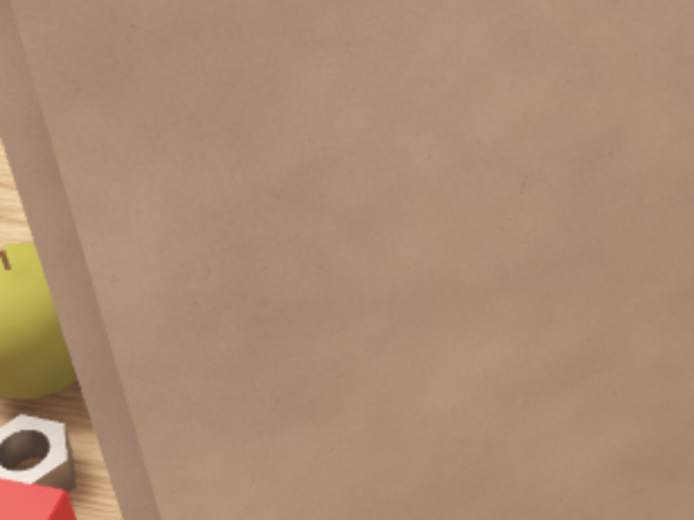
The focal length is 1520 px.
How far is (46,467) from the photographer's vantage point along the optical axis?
1.893ft

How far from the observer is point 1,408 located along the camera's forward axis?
62.4 centimetres

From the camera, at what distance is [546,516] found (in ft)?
1.234

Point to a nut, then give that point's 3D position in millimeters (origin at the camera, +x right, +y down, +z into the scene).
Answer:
(30,444), at (-123, 72, 598)

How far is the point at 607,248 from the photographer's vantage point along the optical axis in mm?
319

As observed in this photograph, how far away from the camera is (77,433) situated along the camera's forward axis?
610 millimetres
